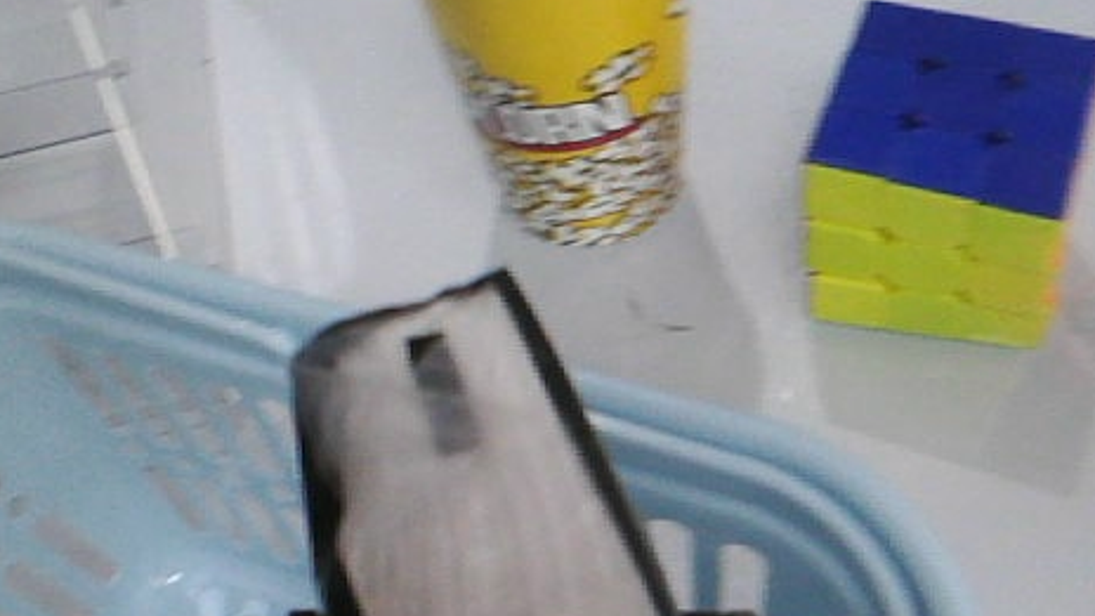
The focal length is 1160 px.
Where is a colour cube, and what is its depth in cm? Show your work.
Pixel: (949, 130)
Endpoints: (913, 331), (972, 18)
Apparent size = sqrt((972 - 913)^2 + (331 - 18)^2) = 319 px
Physical size ≈ 12.0 cm
Distance from the camera = focal length * physical size / apparent size = 1160 * 12.0 / 319 = 43.6 cm
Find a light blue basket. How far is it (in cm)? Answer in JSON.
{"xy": [31, 546], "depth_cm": 40.3}
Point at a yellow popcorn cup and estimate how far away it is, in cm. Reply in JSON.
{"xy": [562, 36], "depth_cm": 40.4}
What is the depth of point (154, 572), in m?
0.456
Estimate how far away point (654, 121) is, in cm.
46.5
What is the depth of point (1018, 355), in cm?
46.8
